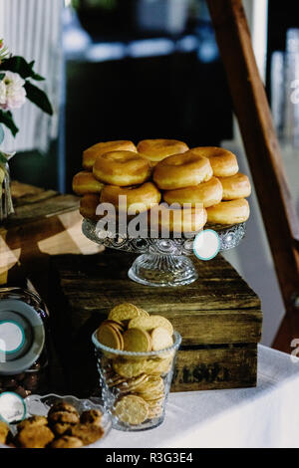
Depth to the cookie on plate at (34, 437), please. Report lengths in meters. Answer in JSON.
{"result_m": 1.28}
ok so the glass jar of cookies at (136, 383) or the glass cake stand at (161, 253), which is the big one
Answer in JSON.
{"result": "glass cake stand"}
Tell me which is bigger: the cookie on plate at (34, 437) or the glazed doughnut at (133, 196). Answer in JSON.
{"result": "glazed doughnut"}
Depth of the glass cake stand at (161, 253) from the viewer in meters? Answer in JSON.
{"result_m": 1.59}
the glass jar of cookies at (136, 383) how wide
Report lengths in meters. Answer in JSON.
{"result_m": 0.10}
